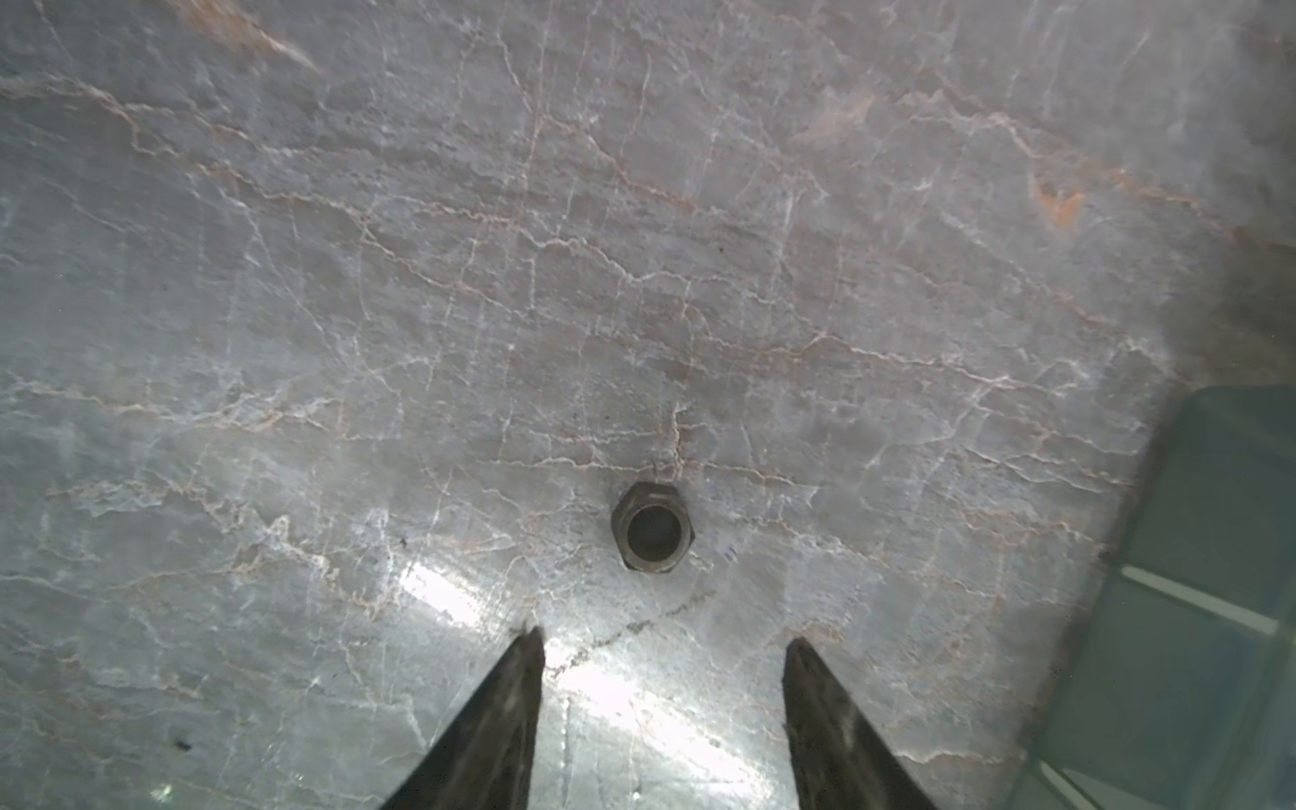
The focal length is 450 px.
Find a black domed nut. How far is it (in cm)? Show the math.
Location: (650, 516)
Edge pixels: (615, 539), (687, 515)
Span in the image = sqrt((687 - 615)**2 + (539 - 515)**2) = 76 px
True span ~ 2.0 cm
Distance from the camera = focal length * true span / span in the image = 450 * 2.0 / 76 = 11.8 cm
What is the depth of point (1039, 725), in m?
0.152
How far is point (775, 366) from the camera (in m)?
0.135
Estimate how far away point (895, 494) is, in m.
0.143
